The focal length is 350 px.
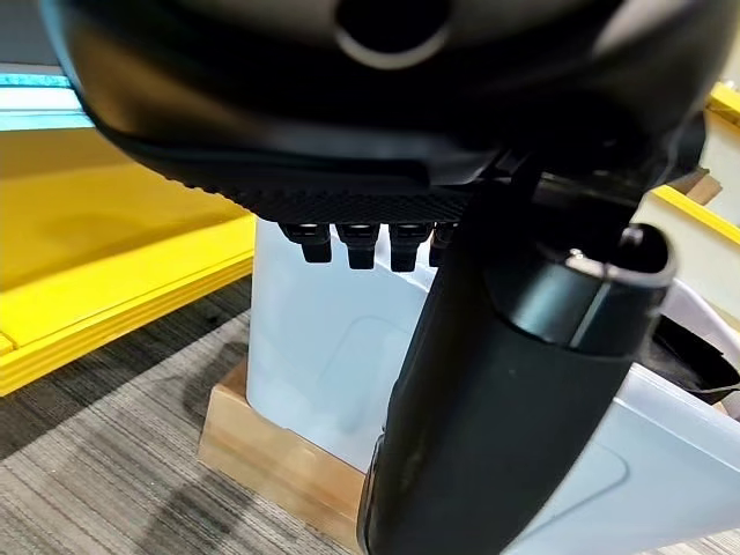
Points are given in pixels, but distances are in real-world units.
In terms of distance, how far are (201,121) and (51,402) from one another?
678 millimetres

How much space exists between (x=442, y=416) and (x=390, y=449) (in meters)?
0.023

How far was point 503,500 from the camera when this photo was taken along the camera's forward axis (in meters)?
0.075

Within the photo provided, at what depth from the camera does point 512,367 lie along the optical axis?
59 mm

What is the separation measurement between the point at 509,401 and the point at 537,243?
2.8 cm

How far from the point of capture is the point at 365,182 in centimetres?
6.1

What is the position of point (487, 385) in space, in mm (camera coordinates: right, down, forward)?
(19, 17, 62)

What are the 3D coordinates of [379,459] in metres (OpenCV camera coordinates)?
(-0.001, 0.044, 0.093)

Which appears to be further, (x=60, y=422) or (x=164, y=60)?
(x=60, y=422)

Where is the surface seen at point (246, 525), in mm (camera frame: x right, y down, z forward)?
(-188, 323, 490)

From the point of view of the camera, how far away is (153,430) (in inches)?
21.16

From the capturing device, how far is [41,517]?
42.6 cm

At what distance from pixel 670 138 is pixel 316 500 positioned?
1.828 ft

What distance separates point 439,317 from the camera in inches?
2.76

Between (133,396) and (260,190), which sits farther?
(133,396)

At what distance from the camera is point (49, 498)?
441 millimetres

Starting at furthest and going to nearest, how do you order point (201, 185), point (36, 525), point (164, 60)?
point (36, 525) > point (201, 185) > point (164, 60)

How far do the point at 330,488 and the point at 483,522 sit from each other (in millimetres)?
457

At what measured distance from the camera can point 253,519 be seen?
0.497 m

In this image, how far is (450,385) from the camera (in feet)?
0.221

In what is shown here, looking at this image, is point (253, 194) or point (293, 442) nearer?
point (253, 194)

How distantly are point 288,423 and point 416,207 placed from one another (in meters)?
0.421

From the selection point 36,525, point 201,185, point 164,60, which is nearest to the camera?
point 164,60
